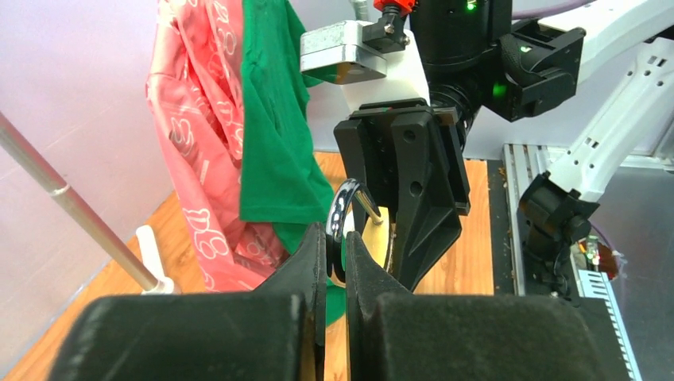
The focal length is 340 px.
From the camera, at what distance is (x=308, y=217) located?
408 millimetres

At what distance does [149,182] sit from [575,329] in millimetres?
846

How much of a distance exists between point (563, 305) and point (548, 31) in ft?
1.048

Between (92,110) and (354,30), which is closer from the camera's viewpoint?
(354,30)

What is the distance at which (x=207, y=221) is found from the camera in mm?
357

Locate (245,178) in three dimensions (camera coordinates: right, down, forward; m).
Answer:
(-0.102, -0.016, 0.357)

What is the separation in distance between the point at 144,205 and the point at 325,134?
1.461ft

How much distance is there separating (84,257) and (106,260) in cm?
3.5

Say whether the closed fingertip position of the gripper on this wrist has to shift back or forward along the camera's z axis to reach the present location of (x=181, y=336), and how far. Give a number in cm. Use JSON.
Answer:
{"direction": "back", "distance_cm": 11.7}

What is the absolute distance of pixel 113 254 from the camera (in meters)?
0.490

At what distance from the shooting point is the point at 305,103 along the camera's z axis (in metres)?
0.697

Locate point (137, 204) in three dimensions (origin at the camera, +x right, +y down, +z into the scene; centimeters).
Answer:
(-43.8, 2.2, 72.5)

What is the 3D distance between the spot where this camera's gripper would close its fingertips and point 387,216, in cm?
6.4

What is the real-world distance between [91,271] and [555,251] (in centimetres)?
80.9

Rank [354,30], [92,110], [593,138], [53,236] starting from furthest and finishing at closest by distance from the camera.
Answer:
1. [92,110]
2. [53,236]
3. [593,138]
4. [354,30]

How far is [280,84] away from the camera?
48.8cm

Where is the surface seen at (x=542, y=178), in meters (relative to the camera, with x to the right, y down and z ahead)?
(0.281, -0.021, 0.481)

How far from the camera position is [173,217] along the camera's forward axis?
0.689m

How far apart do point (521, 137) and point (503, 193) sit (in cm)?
18.8

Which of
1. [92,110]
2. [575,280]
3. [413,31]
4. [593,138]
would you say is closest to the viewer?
[413,31]

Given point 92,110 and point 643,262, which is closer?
point 643,262

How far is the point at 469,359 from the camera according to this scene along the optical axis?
1.20 inches

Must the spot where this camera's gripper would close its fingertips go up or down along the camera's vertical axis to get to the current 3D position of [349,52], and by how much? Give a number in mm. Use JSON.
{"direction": "up", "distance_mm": 93}

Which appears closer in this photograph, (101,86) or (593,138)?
(593,138)

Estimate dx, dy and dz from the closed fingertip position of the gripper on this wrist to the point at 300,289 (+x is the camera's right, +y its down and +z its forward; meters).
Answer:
(-0.010, 0.005, -0.066)

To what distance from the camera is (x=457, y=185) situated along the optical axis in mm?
227

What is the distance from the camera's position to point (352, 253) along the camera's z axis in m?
0.112
